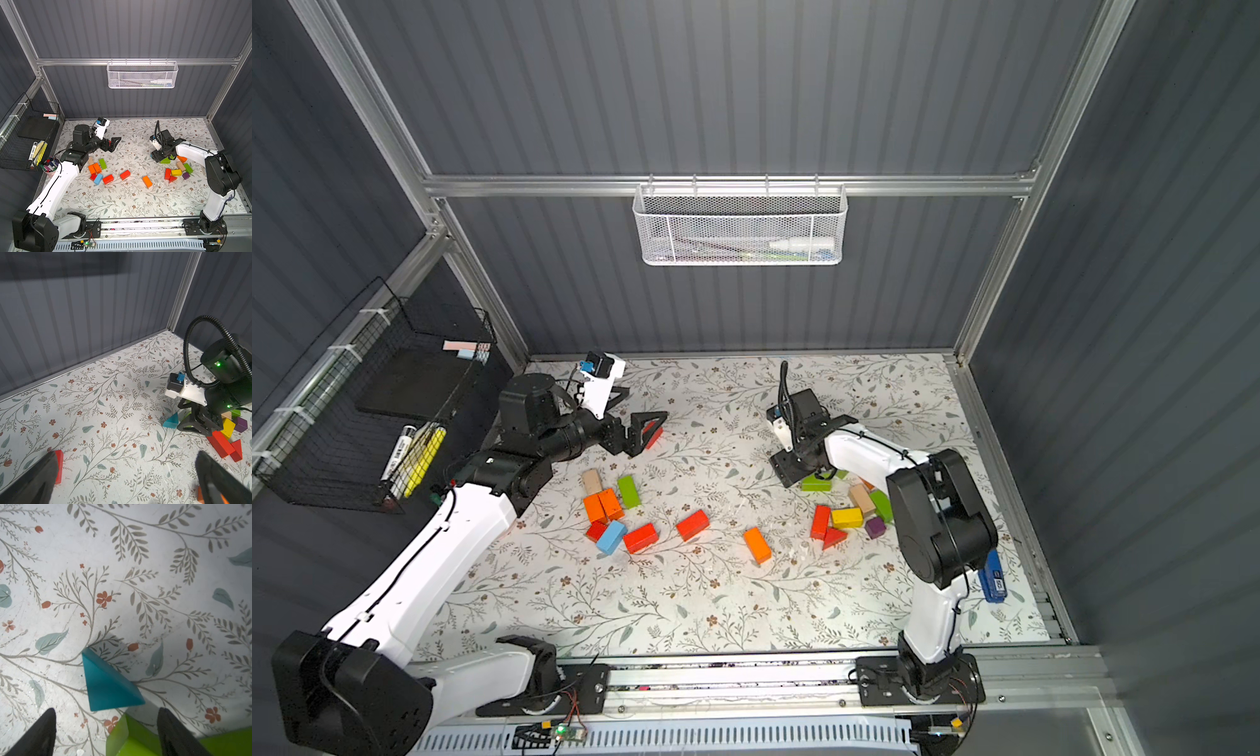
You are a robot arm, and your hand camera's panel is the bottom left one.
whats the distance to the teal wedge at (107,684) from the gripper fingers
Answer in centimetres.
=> 2.0 centimetres
